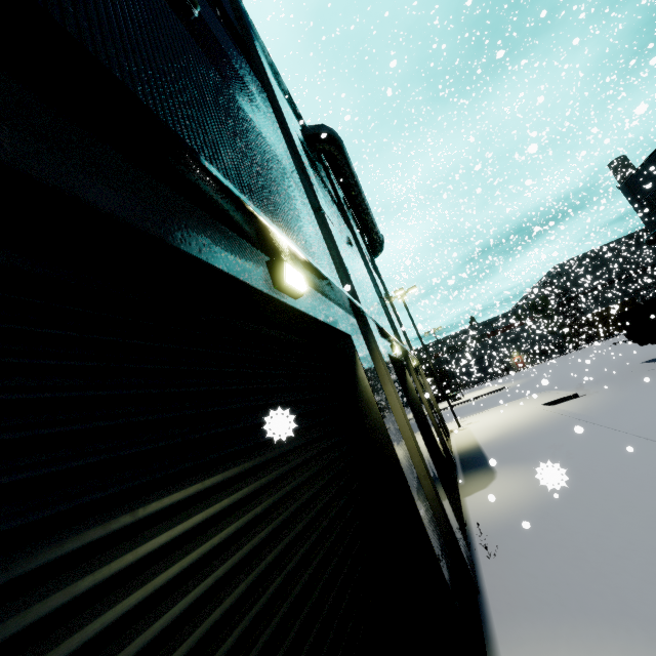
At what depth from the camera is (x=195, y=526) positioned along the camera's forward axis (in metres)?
1.59

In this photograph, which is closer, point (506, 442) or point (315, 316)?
point (315, 316)

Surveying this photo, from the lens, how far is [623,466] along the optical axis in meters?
7.54

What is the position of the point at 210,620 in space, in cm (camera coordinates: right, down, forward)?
(-52, 130, 146)

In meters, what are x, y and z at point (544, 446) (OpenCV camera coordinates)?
(7.34, 4.01, 11.11)

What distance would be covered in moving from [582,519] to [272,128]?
31.4 ft

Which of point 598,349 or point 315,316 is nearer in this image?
point 315,316

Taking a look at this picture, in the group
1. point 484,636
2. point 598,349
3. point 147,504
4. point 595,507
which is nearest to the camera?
point 147,504

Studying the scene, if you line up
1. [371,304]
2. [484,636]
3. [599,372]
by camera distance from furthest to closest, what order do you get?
1. [599,372]
2. [371,304]
3. [484,636]

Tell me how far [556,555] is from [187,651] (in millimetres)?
6366

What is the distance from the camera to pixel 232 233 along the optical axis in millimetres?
2582

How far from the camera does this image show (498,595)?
493 cm

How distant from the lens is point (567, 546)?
17.9ft

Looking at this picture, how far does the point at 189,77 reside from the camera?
10.4 ft

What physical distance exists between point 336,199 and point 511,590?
15.2 meters

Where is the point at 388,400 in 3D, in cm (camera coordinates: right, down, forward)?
(110, 131, 594)

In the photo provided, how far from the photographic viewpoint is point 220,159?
3049 millimetres

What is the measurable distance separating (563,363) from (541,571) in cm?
4729

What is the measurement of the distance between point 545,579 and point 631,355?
31.4 meters

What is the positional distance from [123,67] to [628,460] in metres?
11.2

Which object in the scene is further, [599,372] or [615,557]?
[599,372]

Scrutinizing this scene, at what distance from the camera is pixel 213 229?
2312 mm

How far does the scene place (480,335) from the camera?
65688 mm
